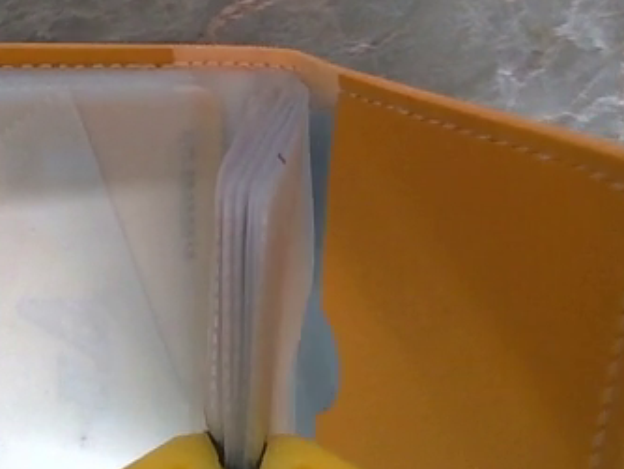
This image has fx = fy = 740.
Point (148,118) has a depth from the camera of 13 centimetres.
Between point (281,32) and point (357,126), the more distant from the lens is point (281,32).
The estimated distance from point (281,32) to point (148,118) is 3 centimetres.
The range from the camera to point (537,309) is 9 centimetres.
